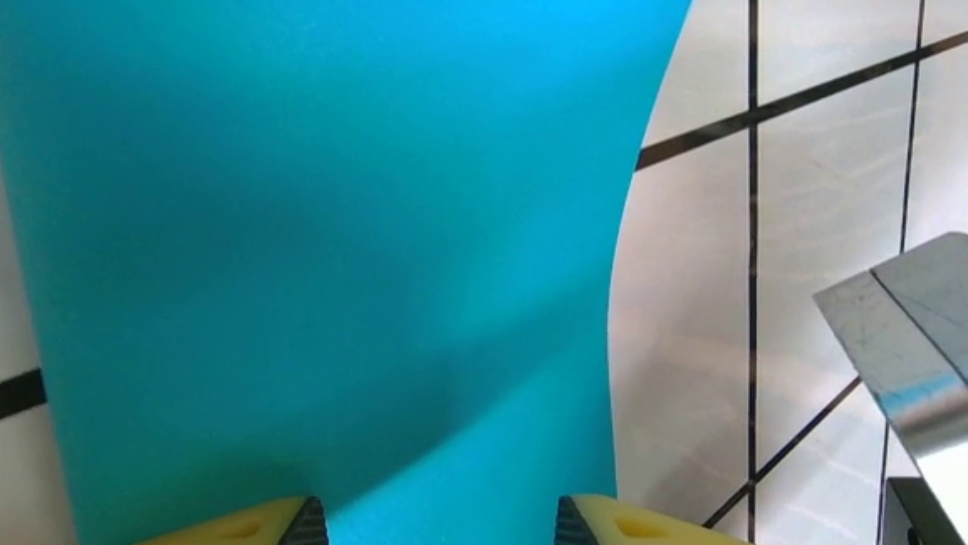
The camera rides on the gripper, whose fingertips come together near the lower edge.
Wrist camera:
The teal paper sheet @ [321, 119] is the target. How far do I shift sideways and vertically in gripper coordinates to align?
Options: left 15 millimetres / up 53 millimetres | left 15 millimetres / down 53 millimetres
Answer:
left 15 millimetres / up 53 millimetres
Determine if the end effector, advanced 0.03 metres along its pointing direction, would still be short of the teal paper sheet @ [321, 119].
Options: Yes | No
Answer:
No
